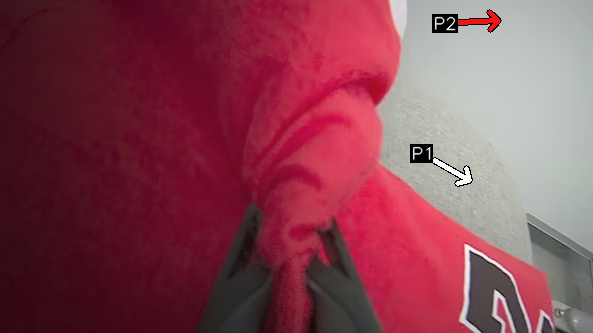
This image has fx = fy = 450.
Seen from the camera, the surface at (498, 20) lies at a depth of 0.519 m.
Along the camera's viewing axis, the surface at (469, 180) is 0.331 m out.
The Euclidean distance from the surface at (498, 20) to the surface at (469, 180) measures 0.279 m.
